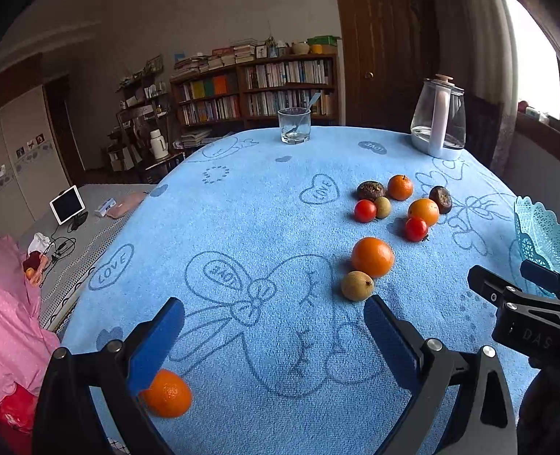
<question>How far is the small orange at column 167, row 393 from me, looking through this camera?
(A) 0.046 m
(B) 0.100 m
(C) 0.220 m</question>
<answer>(B) 0.100 m</answer>
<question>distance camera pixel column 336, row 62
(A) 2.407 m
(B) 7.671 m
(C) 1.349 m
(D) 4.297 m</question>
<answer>(C) 1.349 m</answer>
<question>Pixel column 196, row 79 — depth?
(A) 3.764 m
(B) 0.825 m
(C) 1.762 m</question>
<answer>(C) 1.762 m</answer>
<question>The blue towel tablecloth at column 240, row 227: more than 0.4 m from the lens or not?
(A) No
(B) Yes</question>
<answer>(A) No</answer>
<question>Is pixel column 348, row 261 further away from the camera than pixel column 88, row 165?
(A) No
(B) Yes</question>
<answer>(A) No</answer>
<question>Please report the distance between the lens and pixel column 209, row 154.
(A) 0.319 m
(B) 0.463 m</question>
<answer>(B) 0.463 m</answer>
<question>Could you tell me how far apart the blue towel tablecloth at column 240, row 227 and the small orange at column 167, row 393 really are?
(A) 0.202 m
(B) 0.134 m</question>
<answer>(A) 0.202 m</answer>
